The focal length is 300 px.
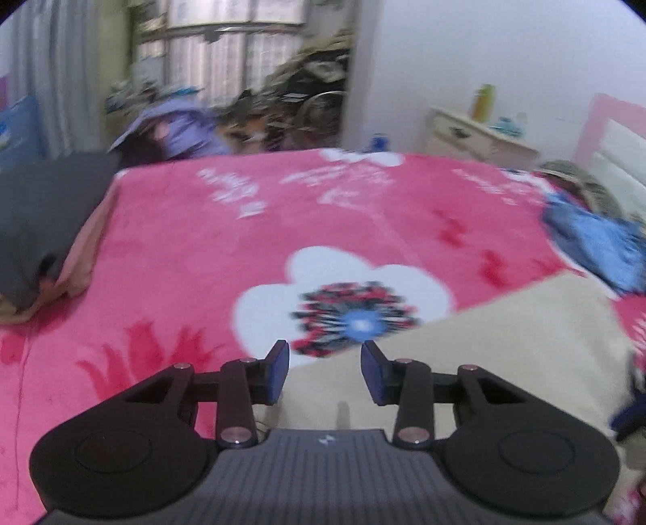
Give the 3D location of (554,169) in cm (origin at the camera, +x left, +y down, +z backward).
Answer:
(-87.0, -40.9, -87.3)

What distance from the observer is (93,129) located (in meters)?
1.196

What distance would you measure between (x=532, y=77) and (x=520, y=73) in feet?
0.245

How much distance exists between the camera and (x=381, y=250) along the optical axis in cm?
37.8

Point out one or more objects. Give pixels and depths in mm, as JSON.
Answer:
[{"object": "pink blanket", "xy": [202, 263], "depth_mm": 315}]

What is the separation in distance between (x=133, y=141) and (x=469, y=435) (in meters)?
0.934

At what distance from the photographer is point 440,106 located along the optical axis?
4.734 feet

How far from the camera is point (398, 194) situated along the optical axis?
51.5cm

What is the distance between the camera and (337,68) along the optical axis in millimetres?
1508

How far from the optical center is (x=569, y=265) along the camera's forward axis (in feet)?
1.467

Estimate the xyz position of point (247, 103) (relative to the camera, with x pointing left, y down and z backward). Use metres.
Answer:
(0.544, -1.135, -1.725)

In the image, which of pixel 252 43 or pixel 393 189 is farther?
pixel 252 43

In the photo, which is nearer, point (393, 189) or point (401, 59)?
point (393, 189)

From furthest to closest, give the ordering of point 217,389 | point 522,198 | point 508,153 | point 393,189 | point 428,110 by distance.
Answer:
point 428,110 > point 508,153 > point 522,198 > point 393,189 > point 217,389

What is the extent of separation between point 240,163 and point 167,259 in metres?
0.286

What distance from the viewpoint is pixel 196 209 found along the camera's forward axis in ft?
1.296

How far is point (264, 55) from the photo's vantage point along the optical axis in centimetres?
223.4

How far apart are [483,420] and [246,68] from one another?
3.064 m
